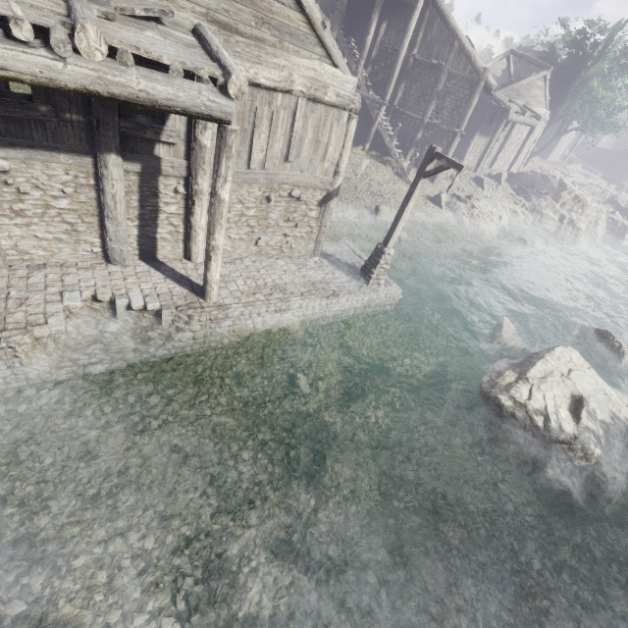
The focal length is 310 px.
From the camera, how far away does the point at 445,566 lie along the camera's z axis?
6.58m

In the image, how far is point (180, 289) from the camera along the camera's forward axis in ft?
29.4

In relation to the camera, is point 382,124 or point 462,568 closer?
point 462,568

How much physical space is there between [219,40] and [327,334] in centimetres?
826

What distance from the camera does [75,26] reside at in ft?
14.9

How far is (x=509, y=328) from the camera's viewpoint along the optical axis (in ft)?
42.7

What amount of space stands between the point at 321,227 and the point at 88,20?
8.52m

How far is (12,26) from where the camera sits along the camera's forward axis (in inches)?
167

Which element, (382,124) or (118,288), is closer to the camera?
(118,288)

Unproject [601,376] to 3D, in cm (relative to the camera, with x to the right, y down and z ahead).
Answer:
(1225, 265, 1335)

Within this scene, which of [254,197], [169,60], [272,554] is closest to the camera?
[169,60]

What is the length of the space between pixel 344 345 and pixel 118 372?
665cm

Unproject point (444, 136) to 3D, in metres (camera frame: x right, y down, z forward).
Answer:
(9.07, -12.26, 21.73)

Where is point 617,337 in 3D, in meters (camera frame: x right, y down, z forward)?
(16.62, 1.26, 17.19)

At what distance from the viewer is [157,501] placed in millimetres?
6133

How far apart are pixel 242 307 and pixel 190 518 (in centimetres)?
510

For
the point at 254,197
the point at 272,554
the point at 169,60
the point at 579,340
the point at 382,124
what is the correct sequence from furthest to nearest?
the point at 382,124, the point at 579,340, the point at 254,197, the point at 272,554, the point at 169,60

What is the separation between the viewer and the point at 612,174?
4444 centimetres

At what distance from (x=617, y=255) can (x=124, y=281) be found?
4063cm

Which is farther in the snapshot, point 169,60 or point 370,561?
point 370,561

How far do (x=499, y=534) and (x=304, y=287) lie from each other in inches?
336

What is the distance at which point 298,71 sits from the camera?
8.28 m

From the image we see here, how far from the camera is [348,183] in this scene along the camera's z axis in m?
19.8
